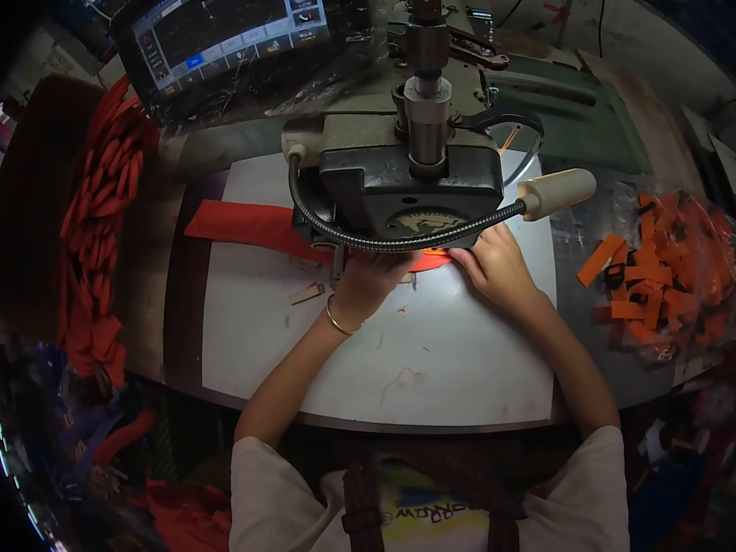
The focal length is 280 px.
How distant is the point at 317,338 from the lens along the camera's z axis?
330 millimetres

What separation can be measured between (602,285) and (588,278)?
4.5 cm

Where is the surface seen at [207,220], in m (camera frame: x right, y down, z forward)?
(-0.269, -0.092, 0.413)

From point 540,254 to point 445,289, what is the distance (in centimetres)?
14.6

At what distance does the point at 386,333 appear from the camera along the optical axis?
360mm

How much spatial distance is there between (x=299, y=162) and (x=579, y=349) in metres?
0.355

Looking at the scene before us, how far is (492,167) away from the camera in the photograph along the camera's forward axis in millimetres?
138

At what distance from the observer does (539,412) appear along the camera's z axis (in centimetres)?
29.5

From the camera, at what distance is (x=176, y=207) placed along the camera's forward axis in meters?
0.477

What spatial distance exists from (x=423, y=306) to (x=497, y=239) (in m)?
0.127

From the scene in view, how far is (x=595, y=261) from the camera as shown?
1.023 ft

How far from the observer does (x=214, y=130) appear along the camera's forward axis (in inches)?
19.24

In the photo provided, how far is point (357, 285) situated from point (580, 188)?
0.234 m

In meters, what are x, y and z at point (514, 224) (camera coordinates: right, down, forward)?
(0.203, -0.072, 0.352)

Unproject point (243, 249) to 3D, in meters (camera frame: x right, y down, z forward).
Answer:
(-0.198, -0.041, 0.421)

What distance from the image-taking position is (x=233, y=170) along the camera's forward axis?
0.458 m

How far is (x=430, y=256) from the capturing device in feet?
1.148
